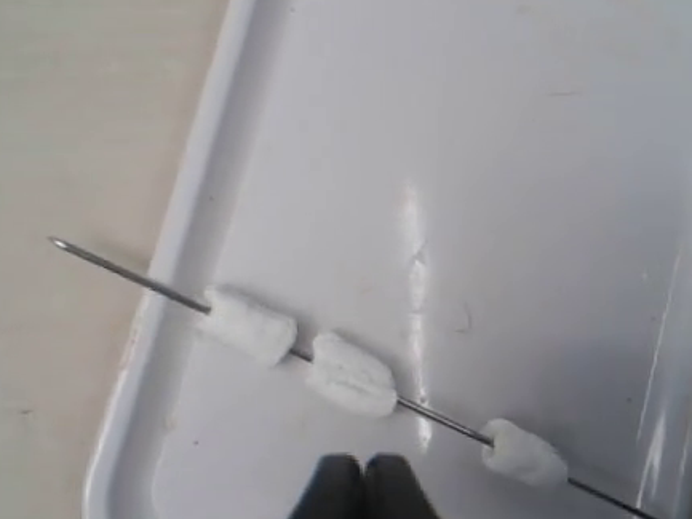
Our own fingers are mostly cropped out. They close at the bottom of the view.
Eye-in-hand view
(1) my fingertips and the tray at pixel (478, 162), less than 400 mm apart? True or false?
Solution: true
